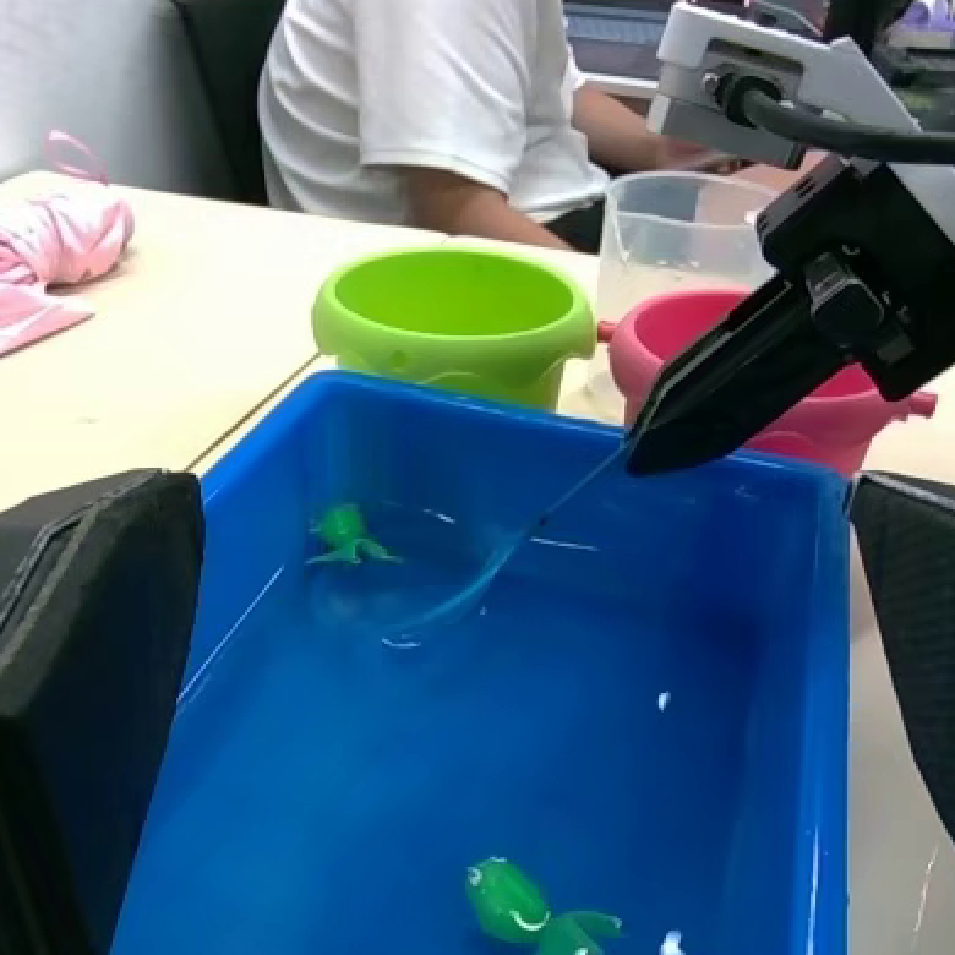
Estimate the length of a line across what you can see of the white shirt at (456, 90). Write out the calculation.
Actual span ≈ 32.3 cm
Endpoints: (260, 90), (574, 90)
Span in the image = 574 − 260 = 314 px
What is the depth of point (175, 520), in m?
0.09
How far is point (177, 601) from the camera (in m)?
0.09
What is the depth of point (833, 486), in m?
0.28
